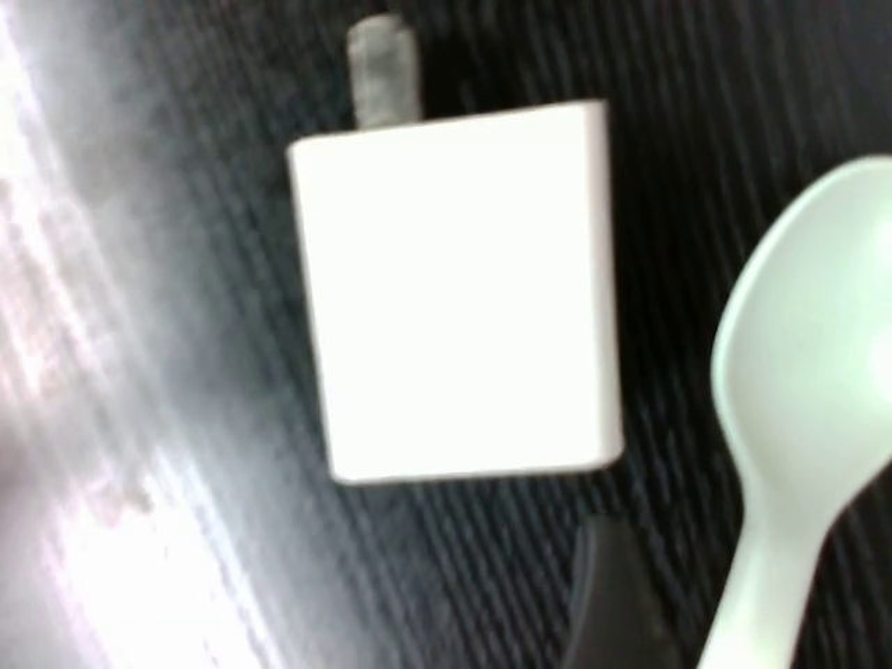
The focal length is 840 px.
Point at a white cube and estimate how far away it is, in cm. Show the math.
Location: (456, 240)
Edge pixels: (310, 306), (613, 283)
Span in the image = sqrt((613 - 310)^2 + (306 - 283)^2) = 304 px
Actual span ≈ 4.8 cm
Distance from the camera = focal length * actual span / span in the image = 840 * 4.8 / 304 = 13.3 cm
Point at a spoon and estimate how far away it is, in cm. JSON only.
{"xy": [803, 340], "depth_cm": 15.7}
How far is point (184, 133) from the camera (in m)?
0.167
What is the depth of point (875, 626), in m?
0.169
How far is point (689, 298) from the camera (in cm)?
16.0
